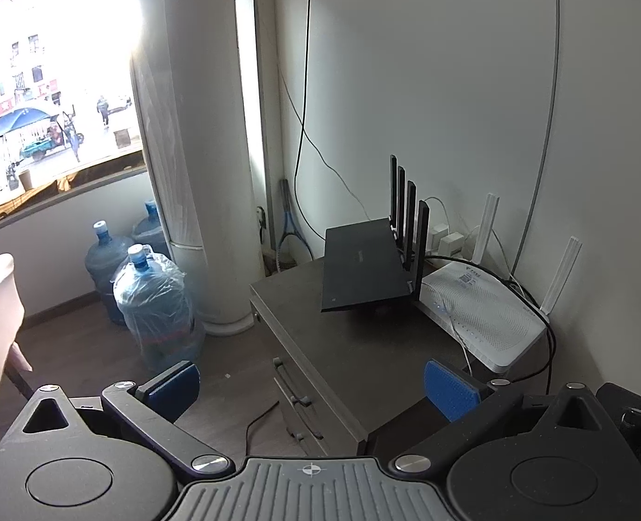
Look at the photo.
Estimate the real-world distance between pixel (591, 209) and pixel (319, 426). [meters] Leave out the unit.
0.623
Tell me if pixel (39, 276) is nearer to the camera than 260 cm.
yep
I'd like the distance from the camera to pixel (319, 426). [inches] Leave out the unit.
23.1
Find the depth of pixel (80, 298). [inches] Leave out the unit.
58.5
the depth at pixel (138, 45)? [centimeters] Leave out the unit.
77.0
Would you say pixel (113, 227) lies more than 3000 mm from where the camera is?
nope
